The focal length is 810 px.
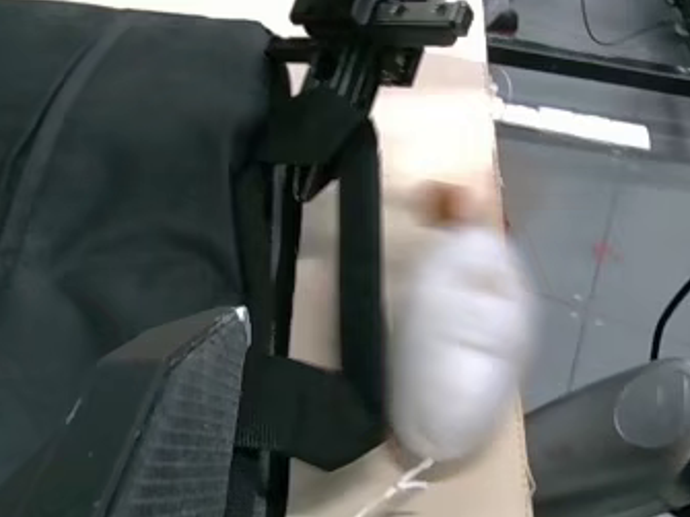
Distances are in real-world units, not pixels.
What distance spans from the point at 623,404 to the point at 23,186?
0.367 metres

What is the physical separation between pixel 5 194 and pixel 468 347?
0.608 feet

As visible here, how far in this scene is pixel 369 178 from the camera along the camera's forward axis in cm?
33.8

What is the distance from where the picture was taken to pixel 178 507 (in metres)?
0.077

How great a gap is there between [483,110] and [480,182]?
66 mm

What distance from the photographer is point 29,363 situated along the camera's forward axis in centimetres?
25.8

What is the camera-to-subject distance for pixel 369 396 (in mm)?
295

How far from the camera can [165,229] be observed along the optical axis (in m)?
0.305

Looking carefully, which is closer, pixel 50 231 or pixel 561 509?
pixel 50 231

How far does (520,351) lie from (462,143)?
0.467 ft

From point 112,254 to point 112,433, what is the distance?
0.231 m

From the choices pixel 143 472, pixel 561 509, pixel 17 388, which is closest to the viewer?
pixel 143 472

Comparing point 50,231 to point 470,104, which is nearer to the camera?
point 50,231

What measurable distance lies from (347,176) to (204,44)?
118 mm

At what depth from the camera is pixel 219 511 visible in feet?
0.302

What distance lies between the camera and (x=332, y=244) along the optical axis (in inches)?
14.55

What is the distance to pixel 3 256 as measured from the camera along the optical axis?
0.284 meters

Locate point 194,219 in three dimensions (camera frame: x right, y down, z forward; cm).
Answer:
(-5.7, -1.5, 31.3)

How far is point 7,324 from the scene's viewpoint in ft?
0.874

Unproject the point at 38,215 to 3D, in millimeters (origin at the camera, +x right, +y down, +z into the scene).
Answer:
(-111, -16, 299)

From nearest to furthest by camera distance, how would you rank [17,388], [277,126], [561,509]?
1. [17,388]
2. [277,126]
3. [561,509]

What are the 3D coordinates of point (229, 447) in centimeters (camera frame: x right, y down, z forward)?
(-1.4, 2.2, 9.7)

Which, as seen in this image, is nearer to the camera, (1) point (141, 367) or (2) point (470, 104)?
(1) point (141, 367)
